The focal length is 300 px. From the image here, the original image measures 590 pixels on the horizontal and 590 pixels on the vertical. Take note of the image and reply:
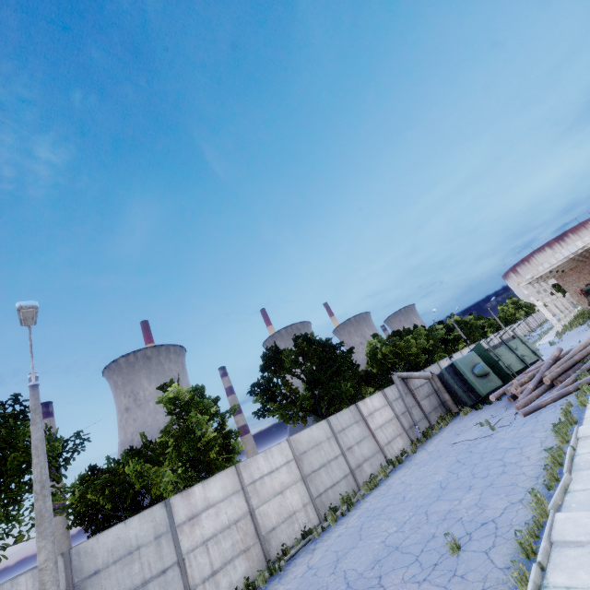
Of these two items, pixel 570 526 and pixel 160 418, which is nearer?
pixel 570 526

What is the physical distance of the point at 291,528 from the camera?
1236 centimetres

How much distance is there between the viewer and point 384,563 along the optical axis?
762 cm

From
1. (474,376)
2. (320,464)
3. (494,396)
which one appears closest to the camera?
(320,464)

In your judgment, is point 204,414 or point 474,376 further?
point 474,376

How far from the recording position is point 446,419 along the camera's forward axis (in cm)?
2050

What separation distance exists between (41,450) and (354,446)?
13912 mm

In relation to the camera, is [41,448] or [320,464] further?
[320,464]

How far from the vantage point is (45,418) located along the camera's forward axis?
7538cm

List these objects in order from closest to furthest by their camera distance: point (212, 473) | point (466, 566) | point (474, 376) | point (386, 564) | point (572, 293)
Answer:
point (466, 566), point (386, 564), point (212, 473), point (474, 376), point (572, 293)

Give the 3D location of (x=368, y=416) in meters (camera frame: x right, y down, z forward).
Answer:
(4.58, 7.58, 18.44)

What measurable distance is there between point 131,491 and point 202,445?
420 cm

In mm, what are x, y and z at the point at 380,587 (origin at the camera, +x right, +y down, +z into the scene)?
(1959, 6724, 6777)

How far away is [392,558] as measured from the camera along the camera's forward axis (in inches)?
303

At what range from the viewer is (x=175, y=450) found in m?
13.7

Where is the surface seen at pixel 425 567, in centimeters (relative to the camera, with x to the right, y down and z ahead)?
(295, 617, 668)

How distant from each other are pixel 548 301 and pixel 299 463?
50.4 metres

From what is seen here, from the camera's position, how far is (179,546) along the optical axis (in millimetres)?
10133

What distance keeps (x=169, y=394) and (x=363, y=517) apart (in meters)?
10.3

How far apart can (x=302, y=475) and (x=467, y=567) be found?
8972 mm

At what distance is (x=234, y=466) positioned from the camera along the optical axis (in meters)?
12.6

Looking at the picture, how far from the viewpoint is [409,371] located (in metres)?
27.0

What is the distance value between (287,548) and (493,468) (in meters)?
8.01
